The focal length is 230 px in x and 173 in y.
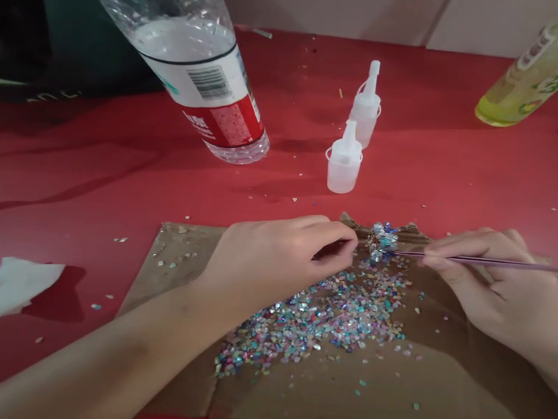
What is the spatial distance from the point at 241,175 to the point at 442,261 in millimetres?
226

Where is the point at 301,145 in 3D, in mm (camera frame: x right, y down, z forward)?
(29, -101, 294)

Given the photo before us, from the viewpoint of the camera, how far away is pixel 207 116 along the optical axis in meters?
0.216

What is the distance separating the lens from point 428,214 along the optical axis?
21.7cm

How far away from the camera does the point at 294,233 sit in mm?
152

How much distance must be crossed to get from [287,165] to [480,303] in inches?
9.53

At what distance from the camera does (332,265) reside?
168 mm

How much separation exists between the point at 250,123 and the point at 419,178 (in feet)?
0.602

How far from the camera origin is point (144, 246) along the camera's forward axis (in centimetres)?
24.2

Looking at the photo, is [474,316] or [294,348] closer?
[474,316]

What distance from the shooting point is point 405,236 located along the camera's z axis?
0.198 meters

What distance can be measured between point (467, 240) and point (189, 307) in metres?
0.179

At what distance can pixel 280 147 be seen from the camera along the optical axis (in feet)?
0.968

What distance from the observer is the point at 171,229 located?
242mm

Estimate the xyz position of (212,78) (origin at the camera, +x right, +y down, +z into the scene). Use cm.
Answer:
(-4.0, -11.3, 18.3)

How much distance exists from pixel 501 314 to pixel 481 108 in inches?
12.82

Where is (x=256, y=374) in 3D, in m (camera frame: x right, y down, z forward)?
(-0.016, 0.157, 0.161)

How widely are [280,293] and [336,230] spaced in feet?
0.231

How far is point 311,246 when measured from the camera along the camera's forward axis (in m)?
0.153
